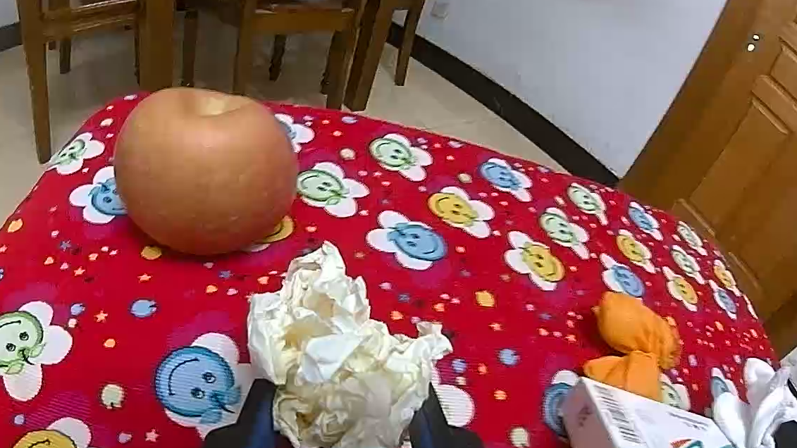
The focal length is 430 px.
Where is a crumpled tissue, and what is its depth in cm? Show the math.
Pixel: (340, 358)
Opposite edges: (285, 437), (374, 319)
Size in the image = sqrt((374 - 285)^2 + (437 - 319)^2) = 148 px
Real size: about 3.7 cm
Distance = focal length * real size / size in the image = 430 * 3.7 / 148 = 10.8 cm
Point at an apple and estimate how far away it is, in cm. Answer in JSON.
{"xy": [206, 171], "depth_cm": 14.2}
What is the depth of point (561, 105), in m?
1.49
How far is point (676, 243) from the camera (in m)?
0.29
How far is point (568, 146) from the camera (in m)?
1.53
